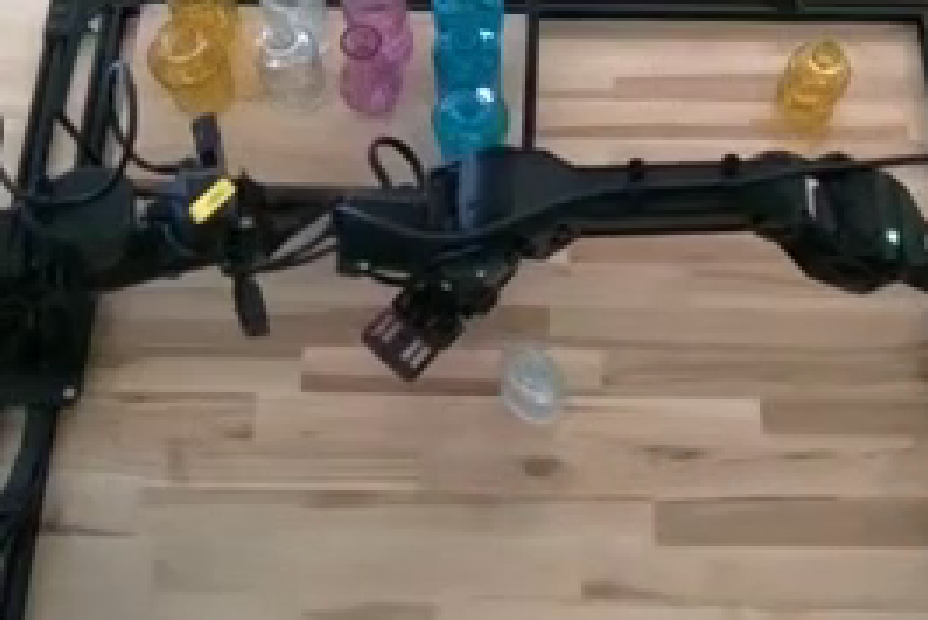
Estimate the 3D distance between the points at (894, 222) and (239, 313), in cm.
48.6
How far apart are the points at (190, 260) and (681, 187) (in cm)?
39.6
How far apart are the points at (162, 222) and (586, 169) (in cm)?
34.7
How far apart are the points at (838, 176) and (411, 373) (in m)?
0.352
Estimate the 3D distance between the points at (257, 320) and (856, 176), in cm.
45.4
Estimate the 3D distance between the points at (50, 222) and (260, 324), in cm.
17.2
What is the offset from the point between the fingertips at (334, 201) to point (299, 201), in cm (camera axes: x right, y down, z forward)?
-2.6, 0.0, -1.5
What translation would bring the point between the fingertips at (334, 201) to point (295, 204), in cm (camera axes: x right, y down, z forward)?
-3.0, 0.3, -1.2
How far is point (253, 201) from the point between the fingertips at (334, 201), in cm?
6.9
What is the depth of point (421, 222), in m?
0.784
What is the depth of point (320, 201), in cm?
92.1
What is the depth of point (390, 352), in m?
0.869
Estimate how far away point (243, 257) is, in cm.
88.2
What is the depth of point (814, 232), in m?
0.731
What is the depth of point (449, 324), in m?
0.900
